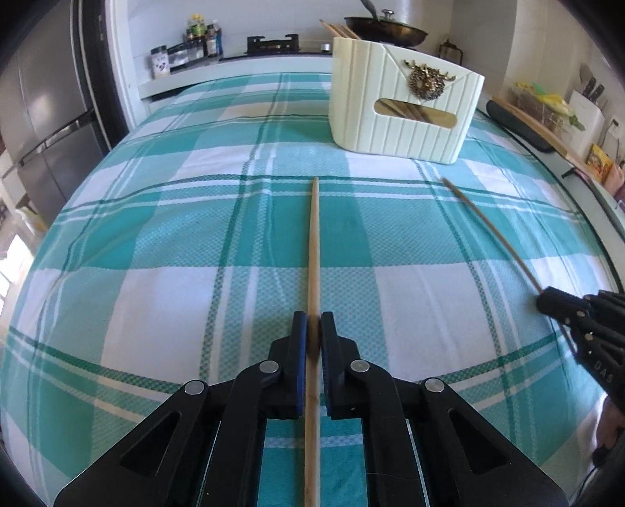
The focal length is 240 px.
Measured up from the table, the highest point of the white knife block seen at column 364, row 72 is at 109 mm.
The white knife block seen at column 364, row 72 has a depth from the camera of 166 mm.
